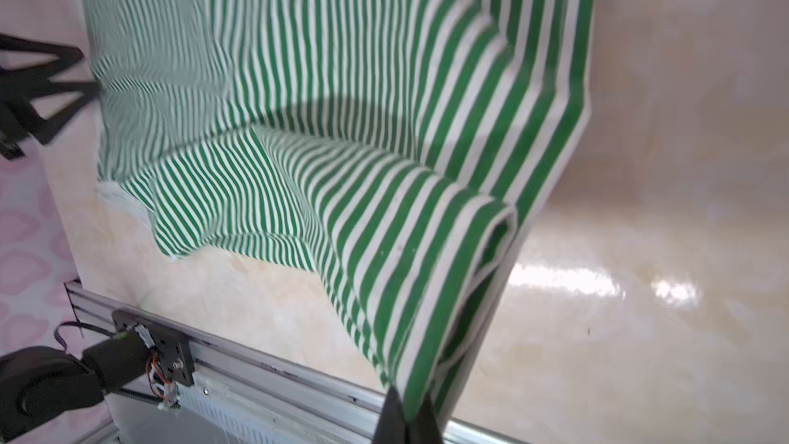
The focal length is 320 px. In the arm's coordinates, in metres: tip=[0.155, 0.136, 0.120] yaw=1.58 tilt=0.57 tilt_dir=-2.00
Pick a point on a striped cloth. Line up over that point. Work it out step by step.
Striped cloth: pixel (343, 100)
Going straight down, the gripper lands at: (494, 274)
Offset right in the image ≈ -0.091 m
Offset up in the image ≈ 0.093 m
Image right, in the arm's axes = (cos(yaw), sin(yaw)) = (cos(1.58), sin(1.58)) = (-0.009, 1.000)
Image up, in the arm's axes = (-sin(yaw), cos(yaw)) = (-1.000, -0.009)
Move = offset right × image right + offset up × image up = -0.091 × (-0.009, 1.000) + 0.093 × (-1.000, -0.009) = (-0.092, -0.092) m
New position = tip + move = (0.155, 0.136) + (-0.092, -0.092) = (0.063, 0.044) m
Distance to move = √((-0.092)² + (-0.092)²) = 0.130 m
Already lined up (within 0.02 m)? 0.130 ≥ 0.02, so no
